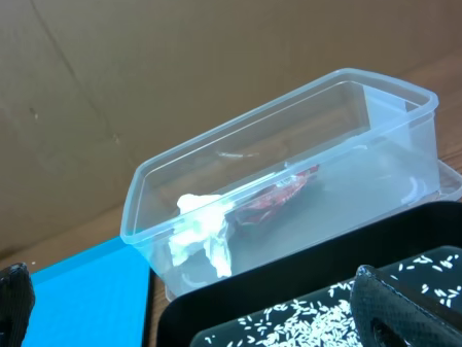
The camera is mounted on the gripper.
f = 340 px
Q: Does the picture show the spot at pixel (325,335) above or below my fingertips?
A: below
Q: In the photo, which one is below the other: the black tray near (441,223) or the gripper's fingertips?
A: the gripper's fingertips
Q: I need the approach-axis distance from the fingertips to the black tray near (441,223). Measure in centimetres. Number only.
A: 14.8
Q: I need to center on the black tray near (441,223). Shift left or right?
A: right
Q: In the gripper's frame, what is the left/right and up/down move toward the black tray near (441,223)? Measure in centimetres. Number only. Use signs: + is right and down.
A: [19.9, 8.4]
